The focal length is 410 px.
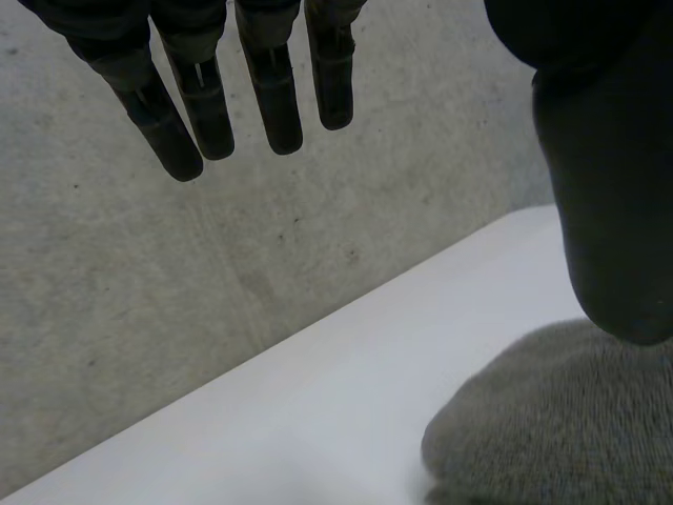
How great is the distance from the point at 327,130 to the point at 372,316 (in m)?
0.326

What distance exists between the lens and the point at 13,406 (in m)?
0.492

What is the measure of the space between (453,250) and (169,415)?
56.1 centimetres

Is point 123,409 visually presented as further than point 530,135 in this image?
No

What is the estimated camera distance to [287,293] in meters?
0.668

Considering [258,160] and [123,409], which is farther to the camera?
[258,160]

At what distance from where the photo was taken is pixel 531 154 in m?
0.980

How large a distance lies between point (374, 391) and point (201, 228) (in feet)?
1.146

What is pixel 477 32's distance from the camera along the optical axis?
89.8 cm

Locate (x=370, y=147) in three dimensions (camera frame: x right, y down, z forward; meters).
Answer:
(0.060, -0.198, 0.754)

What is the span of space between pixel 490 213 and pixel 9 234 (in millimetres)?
843

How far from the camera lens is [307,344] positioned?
0.609 metres

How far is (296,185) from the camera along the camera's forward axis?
679mm

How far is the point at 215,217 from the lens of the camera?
24.18 inches

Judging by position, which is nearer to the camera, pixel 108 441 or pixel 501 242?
pixel 108 441

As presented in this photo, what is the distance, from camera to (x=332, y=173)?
71.4 centimetres

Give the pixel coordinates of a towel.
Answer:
(557, 426)

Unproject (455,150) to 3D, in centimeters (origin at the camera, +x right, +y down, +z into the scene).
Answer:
(24.6, -21.9, 85.9)
